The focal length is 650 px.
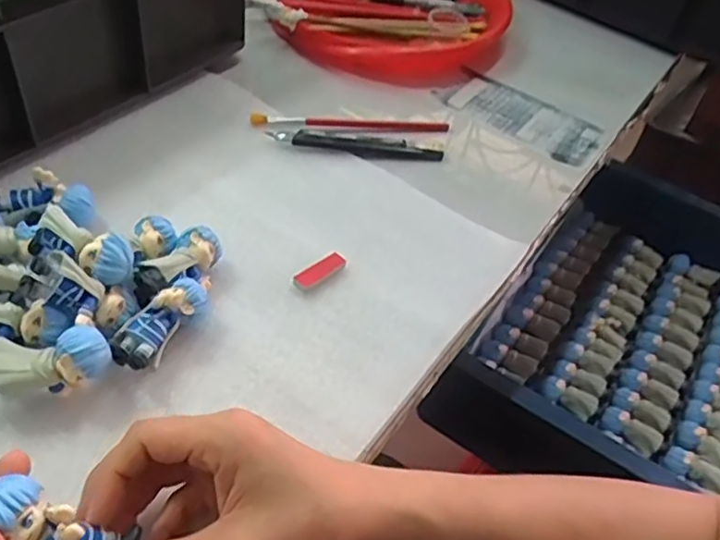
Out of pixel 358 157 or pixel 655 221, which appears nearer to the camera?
pixel 358 157

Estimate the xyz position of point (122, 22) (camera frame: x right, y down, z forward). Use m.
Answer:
(-0.177, -0.184, 0.477)

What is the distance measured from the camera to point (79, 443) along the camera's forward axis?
32.0 cm

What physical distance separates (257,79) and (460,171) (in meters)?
0.219

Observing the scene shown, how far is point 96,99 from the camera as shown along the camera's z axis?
1.699 ft

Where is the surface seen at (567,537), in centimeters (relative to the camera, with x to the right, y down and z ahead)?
(9.6, 12.5, 31.0)

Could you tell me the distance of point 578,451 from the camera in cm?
56.2

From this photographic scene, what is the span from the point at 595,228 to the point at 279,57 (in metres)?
0.475

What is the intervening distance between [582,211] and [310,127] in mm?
468

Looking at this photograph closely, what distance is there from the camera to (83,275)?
33.7cm

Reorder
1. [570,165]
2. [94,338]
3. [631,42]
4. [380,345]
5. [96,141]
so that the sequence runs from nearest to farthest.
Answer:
[94,338] → [380,345] → [96,141] → [570,165] → [631,42]

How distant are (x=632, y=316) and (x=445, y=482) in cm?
51.9

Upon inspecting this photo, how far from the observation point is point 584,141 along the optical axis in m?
0.590

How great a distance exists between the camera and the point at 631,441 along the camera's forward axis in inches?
25.32

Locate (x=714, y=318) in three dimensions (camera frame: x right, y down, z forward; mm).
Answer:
(410, 56, 781)

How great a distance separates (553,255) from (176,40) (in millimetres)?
516

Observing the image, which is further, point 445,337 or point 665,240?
point 665,240

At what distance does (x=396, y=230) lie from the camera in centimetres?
45.8

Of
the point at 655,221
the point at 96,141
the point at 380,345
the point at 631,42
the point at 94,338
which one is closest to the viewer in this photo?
the point at 94,338

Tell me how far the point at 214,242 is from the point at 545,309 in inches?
18.02

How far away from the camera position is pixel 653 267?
32.24 inches

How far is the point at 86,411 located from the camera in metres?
0.333

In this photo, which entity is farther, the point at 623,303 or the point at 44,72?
the point at 623,303
